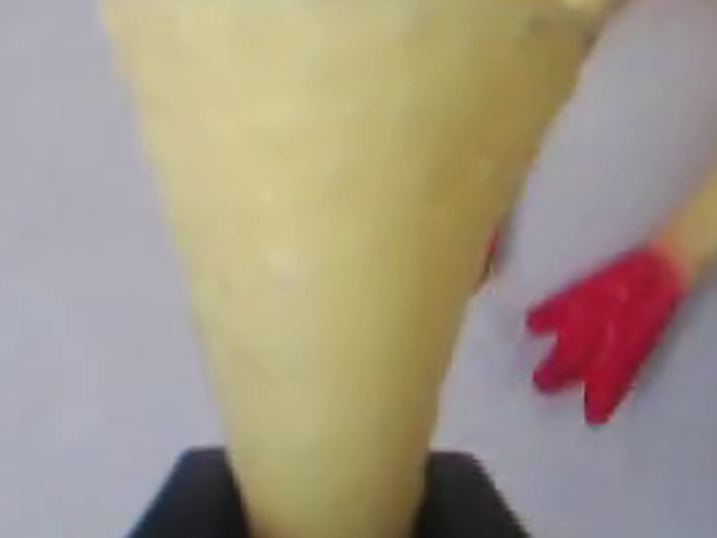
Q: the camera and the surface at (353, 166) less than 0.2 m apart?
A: Yes.
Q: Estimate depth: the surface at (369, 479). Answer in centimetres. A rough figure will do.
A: Depth: 10 cm.
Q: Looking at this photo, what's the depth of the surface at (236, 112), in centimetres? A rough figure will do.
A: It's 9 cm away.
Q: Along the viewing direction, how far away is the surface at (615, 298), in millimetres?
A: It's 282 mm away.
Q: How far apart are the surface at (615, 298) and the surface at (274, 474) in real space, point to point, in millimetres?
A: 190 mm or so.
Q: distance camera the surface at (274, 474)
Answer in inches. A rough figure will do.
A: Estimated at 4 in.
